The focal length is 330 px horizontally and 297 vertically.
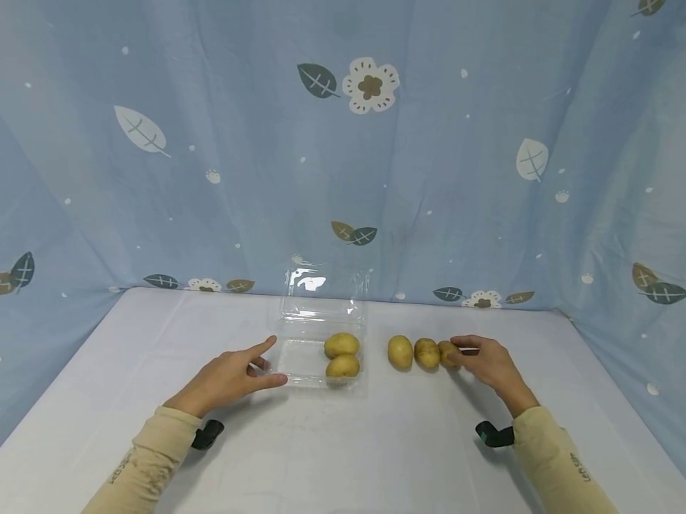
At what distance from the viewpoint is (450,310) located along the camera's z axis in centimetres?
76.3

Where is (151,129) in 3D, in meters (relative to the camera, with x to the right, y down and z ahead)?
(-0.287, -0.212, 0.498)

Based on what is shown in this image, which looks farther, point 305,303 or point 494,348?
point 305,303

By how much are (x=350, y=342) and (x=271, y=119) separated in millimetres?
436

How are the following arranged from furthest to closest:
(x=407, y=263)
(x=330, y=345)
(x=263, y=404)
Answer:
(x=407, y=263)
(x=330, y=345)
(x=263, y=404)

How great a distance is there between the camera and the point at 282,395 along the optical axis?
21.62 inches

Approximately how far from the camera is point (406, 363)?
24.01 inches

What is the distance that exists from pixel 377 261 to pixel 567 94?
431 mm

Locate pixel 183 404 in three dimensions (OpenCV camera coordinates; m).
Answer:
(-0.201, 0.206, 0.419)

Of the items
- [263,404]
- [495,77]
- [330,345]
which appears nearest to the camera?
[495,77]

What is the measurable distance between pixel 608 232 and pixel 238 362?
0.698 meters

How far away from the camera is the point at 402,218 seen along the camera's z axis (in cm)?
61.7

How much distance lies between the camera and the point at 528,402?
1.517 feet

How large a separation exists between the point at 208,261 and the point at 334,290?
0.878 ft

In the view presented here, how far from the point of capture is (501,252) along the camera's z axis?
673mm

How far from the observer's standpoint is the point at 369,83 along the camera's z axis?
473mm

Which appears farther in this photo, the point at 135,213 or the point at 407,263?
the point at 407,263

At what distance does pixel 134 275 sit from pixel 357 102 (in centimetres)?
57.3

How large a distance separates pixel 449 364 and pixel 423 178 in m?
0.371

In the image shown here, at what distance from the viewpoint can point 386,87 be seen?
1.547 ft

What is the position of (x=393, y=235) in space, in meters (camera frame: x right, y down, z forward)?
(0.098, -0.046, 0.640)

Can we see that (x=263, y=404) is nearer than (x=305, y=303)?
Yes

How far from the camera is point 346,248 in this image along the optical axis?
658mm
